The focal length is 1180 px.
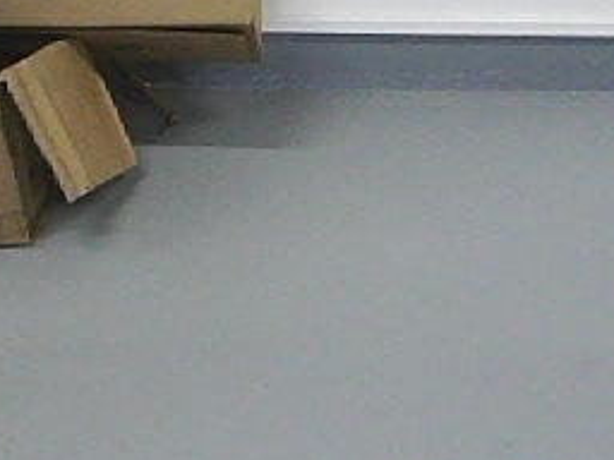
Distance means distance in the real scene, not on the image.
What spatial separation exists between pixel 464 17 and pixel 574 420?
3.134ft

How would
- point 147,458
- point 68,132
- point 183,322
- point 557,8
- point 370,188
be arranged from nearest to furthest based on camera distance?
point 147,458, point 183,322, point 68,132, point 370,188, point 557,8

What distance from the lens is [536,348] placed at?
1.623 metres

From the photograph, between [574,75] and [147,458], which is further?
[574,75]

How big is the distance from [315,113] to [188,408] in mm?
838

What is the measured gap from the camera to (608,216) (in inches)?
75.12

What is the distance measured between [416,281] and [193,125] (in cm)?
61.0

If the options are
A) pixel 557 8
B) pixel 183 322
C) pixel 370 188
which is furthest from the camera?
pixel 557 8

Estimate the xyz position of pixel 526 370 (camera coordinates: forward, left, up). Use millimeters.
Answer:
(1583, -291, -188)

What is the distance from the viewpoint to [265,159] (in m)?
2.065

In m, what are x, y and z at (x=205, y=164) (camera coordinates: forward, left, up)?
(2.051, 0.176, 0.113)

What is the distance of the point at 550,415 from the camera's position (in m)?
1.510

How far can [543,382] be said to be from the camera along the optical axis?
1564mm

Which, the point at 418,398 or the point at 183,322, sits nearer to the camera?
the point at 418,398

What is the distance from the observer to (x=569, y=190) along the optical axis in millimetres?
1978

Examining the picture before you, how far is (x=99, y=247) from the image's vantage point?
1832 millimetres

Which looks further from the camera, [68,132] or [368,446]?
[68,132]

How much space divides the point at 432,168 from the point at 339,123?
0.223 metres

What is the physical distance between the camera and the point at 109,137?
6.339 ft

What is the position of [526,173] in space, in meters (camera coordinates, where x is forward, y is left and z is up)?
(2.023, -0.367, 0.093)

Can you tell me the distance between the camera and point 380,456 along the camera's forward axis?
4.741ft

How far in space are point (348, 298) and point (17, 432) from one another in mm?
516

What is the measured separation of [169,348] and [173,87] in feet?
2.614
